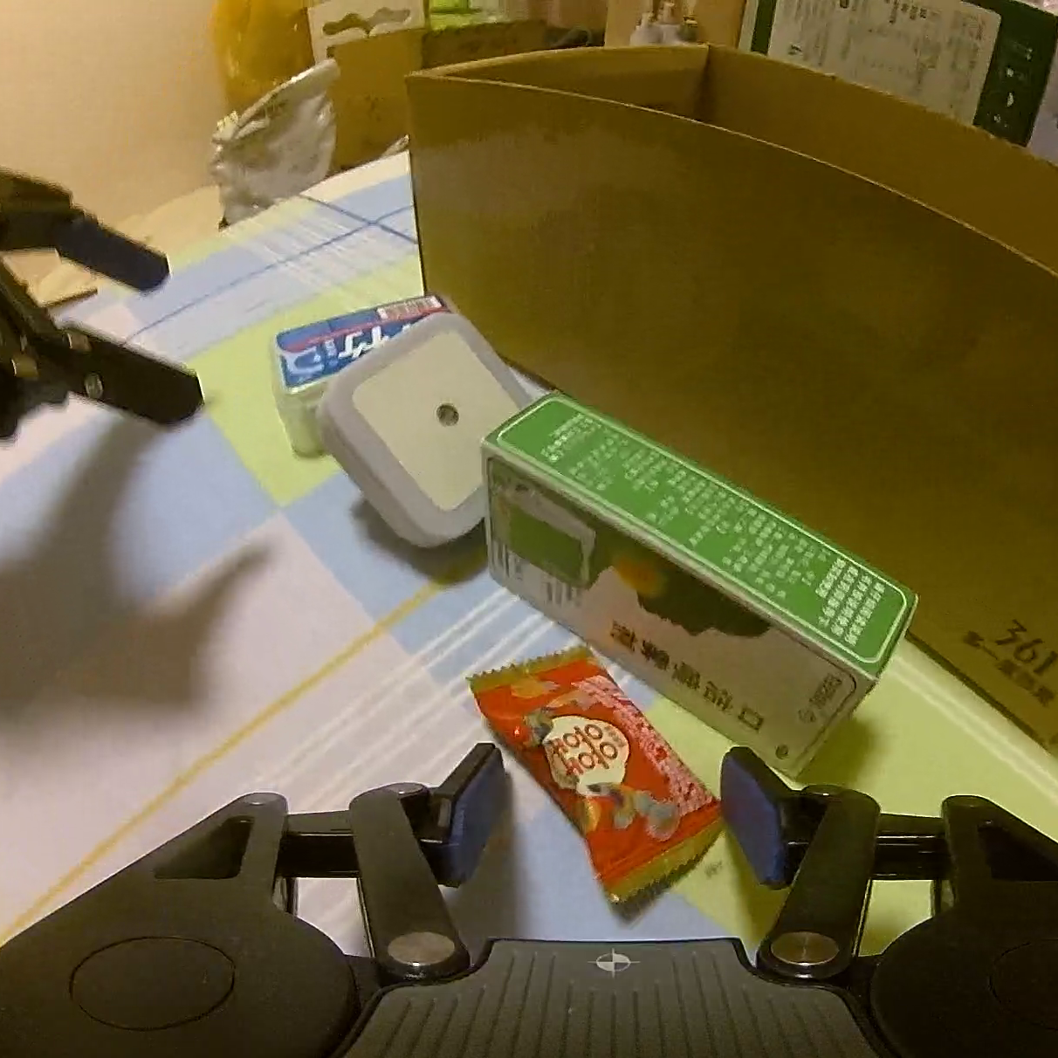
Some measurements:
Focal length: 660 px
Operator: If the image centre were the origin and the x-axis pointed left, would the cardboard box at [732, 608]'s x value be negative or positive?
Robot: negative
Operator: If the camera swivels sideways, in which direction, right or left, does the cardboard box at [732, 608] get centred before it is lost?
Robot: right
